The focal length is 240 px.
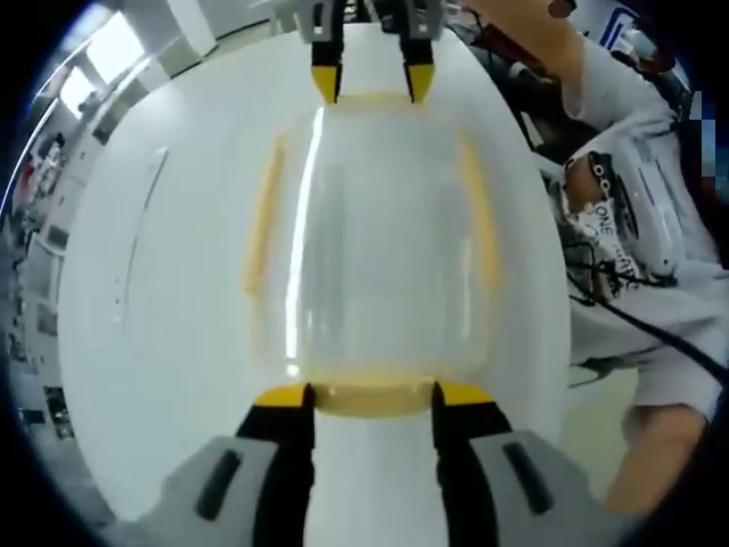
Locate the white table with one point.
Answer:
(160, 296)

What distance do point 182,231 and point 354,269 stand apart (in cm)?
22.1

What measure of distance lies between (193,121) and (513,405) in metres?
0.62

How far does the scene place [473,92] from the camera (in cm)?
26.7

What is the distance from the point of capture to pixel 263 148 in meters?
0.24

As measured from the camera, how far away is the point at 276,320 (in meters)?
0.19

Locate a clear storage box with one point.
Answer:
[376, 239]

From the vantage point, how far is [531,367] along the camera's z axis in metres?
0.18

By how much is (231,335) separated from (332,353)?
0.10 meters

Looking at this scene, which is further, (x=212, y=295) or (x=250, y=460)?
(x=212, y=295)

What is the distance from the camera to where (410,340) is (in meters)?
0.18

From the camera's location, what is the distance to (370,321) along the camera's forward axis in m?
0.19

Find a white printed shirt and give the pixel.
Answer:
(606, 231)

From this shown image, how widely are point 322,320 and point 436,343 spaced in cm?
9.5

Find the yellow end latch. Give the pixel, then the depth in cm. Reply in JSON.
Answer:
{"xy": [371, 402], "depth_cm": 10.3}

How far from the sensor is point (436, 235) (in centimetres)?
20.8

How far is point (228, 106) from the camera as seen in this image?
0.902 feet

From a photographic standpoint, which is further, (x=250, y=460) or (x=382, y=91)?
(x=382, y=91)

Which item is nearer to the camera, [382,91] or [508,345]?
[508,345]

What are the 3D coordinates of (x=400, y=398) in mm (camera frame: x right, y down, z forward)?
(14, 60, 104)

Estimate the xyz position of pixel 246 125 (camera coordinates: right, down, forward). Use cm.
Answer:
(-17.5, -20.7, 25.6)
